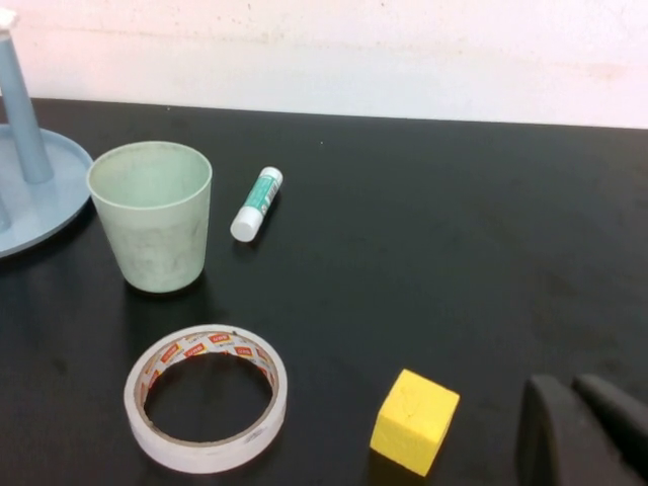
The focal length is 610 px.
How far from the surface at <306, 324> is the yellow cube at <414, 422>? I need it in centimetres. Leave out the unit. 12
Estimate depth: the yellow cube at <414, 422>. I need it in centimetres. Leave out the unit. 33
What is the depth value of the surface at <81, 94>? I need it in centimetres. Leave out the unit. 67
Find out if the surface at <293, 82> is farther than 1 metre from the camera Nope
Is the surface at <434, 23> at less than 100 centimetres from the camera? Yep
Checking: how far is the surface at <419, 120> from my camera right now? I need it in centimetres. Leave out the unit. 67
